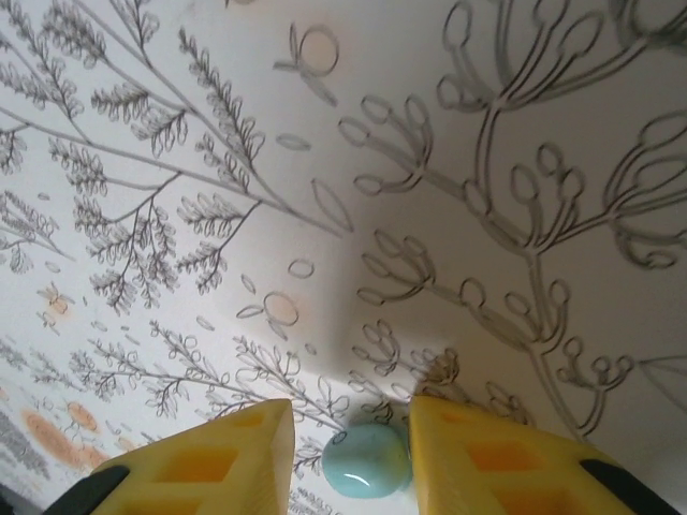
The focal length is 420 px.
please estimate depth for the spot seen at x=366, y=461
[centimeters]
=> 9.4
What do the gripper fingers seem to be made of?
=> Yellow plastic, with dark tips
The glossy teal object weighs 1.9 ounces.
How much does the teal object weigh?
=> The teal object weighs 1.9 ounces.
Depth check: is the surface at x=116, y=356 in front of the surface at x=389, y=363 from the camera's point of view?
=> No
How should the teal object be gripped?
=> Gently, since it's smooth and rounded
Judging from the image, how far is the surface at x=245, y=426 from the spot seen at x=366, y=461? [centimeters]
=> 3.2
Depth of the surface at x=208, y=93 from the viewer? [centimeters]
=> 7.7
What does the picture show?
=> Two yellow gripper fingers are around a small, glossy pale teal object on a white surface printed with grey plant drawings and orange spots.
